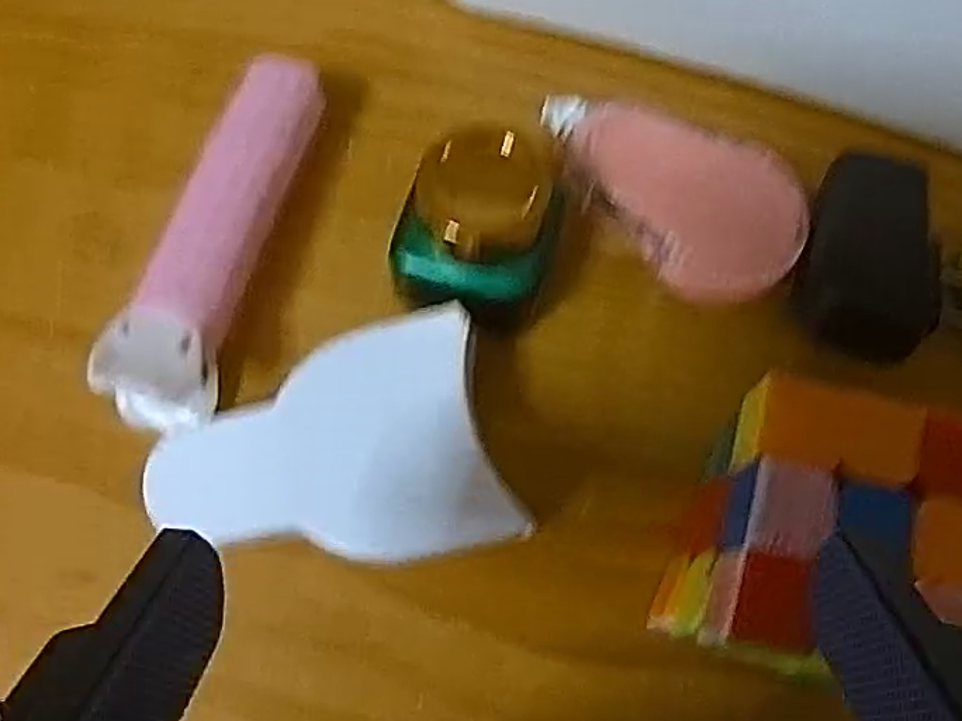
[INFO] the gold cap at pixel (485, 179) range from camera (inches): 7.5
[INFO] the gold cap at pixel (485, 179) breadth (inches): 1.2
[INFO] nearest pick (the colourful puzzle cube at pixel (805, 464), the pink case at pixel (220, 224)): colourful puzzle cube
